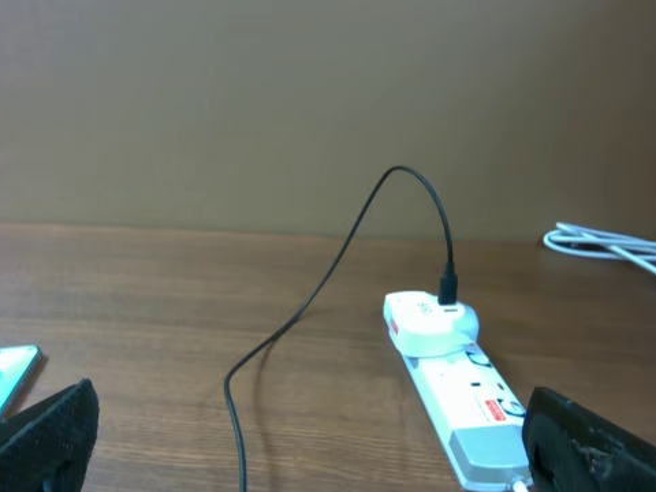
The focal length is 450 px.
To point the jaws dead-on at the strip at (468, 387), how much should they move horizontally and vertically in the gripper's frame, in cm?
right by 11.7 cm / down by 16.6 cm
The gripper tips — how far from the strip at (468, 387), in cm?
27.8 cm
